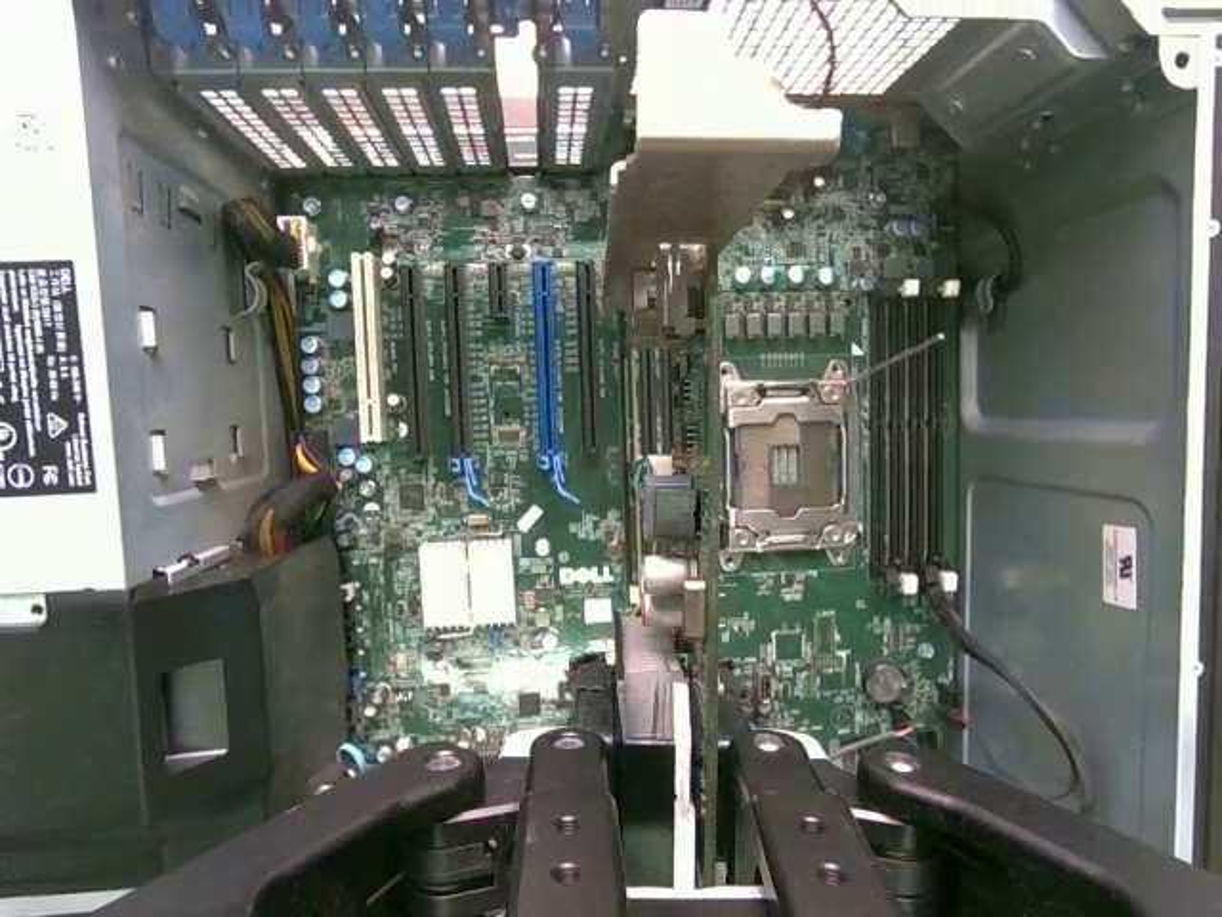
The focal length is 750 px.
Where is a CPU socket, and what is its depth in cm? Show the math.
Pixel: (791, 469)
Edges: (785, 380), (790, 548)
Size in the image = √((790 - 785)² + (548 - 380)²) = 168 px
Physical size ≈ 8.3 cm
Depth = focal length · physical size / size in the image = 750 · 8.3 / 168 = 37.1 cm
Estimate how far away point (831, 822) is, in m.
0.09
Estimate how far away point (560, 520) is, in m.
0.37
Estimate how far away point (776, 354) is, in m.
0.37
